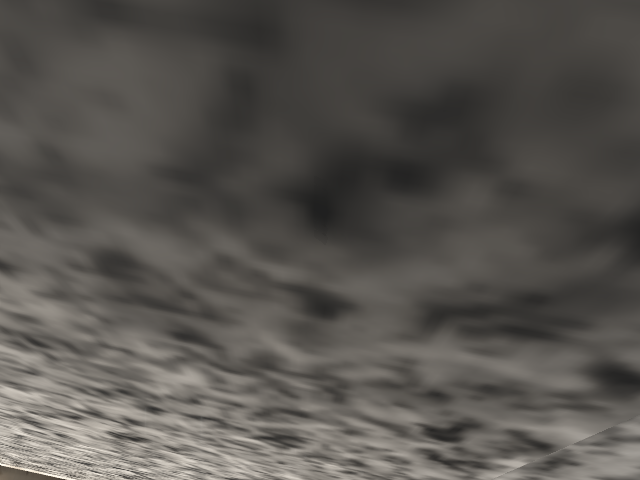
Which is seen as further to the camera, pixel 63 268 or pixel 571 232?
pixel 63 268

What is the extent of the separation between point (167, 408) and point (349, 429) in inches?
5.59

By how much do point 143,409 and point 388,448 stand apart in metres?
0.191

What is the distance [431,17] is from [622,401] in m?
0.198

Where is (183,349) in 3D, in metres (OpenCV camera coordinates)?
(-0.068, 0.055, 0.276)

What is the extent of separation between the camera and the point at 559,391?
22.8 cm

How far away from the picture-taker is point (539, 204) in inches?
5.04

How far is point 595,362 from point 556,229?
0.287 feet

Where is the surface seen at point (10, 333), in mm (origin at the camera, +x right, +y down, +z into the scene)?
(-175, 53, 311)

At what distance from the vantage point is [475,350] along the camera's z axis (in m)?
0.208

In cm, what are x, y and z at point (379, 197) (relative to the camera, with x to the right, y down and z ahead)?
(1.5, -1.1, 13.7)

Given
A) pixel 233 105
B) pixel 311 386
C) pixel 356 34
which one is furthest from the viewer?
pixel 311 386

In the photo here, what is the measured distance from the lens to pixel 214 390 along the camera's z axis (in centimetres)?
33.5

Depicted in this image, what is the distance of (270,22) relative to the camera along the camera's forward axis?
0.099m

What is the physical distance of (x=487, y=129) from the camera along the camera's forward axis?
11.1 cm

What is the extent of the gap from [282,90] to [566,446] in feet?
0.888

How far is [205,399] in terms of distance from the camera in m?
0.360

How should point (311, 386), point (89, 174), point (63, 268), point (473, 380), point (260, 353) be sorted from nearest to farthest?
point (89, 174), point (63, 268), point (473, 380), point (260, 353), point (311, 386)

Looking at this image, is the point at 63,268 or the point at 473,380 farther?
the point at 473,380

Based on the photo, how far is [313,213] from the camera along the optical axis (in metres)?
0.149

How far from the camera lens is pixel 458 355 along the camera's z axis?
0.215 meters
